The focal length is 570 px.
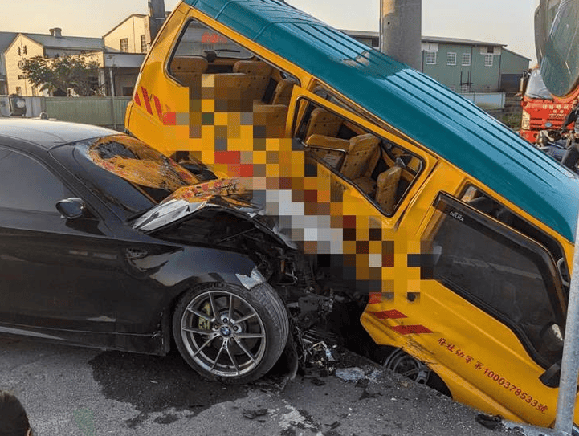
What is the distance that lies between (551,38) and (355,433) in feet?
7.23

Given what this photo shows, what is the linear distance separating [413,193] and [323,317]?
3.64 feet

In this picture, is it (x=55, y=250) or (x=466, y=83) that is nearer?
(x=55, y=250)

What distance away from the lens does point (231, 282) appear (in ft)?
11.2

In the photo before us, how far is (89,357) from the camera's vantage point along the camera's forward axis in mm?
3927

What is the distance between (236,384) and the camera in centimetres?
359

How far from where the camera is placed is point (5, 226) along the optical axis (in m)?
3.65

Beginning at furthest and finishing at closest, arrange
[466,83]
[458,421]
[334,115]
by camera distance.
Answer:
[466,83] > [334,115] > [458,421]

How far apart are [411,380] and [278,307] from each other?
3.62 ft

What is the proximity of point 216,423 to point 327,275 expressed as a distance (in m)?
1.25

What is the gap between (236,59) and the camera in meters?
5.70

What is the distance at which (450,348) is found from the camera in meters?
3.64

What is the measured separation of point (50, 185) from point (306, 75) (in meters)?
1.94

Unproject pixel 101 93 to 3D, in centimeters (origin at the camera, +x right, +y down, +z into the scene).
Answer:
(-1091, -723, 3280)

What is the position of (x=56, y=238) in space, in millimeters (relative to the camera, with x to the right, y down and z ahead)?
(-1478, 127, 3586)

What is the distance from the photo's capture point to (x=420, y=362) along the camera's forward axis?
3773 mm

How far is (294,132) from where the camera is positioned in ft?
14.6

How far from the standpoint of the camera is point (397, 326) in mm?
3737

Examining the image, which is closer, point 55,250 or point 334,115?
point 55,250

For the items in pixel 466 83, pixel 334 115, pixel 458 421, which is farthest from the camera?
pixel 466 83

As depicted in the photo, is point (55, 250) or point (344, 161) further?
point (344, 161)

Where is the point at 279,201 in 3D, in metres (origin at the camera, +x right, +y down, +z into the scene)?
(-0.07, -0.11, 3.95)

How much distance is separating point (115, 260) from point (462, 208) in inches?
85.1
